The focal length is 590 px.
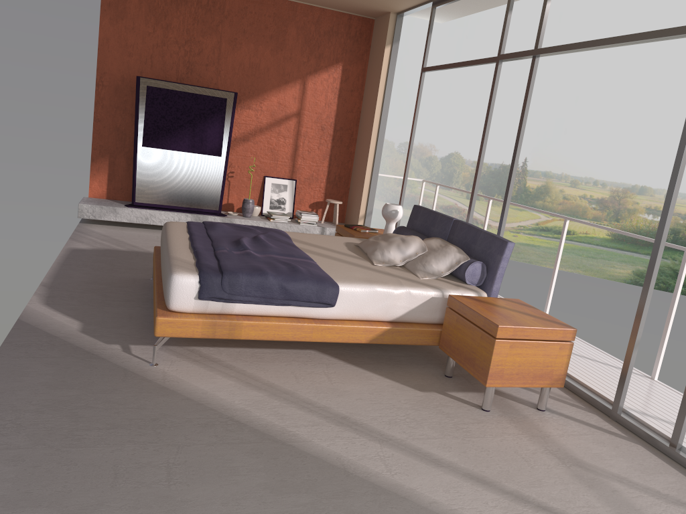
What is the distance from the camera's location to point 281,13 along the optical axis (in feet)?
25.6

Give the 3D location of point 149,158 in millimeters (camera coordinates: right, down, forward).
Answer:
(-2389, -1217, 7317)

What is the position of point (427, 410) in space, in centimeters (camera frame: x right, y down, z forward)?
(50, 91, 351)

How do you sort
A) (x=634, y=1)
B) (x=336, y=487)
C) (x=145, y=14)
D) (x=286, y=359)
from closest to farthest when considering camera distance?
(x=336, y=487) < (x=286, y=359) < (x=145, y=14) < (x=634, y=1)

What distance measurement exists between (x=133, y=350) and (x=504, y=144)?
21855 mm

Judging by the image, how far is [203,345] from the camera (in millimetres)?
4000

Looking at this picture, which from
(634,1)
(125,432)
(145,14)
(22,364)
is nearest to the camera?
(125,432)

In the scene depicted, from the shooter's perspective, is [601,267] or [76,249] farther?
[601,267]

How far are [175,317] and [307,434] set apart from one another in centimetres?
111

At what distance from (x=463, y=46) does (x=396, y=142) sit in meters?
4.61

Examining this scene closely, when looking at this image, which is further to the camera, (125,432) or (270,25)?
(270,25)

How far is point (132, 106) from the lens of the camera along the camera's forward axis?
7545mm

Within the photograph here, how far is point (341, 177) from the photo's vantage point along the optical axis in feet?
28.2

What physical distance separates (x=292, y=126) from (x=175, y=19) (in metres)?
1.98

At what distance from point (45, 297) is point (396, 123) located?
21896 mm

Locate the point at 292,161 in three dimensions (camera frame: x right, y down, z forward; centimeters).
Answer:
(-71, -134, 832)

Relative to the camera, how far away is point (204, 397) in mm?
3251

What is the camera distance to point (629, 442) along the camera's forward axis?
3485 millimetres

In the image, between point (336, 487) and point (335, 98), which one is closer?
point (336, 487)

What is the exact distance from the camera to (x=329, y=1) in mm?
7566

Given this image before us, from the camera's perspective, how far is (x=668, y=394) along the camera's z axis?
13.7 ft

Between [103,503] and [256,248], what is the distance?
238 cm

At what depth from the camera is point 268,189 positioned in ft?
27.1
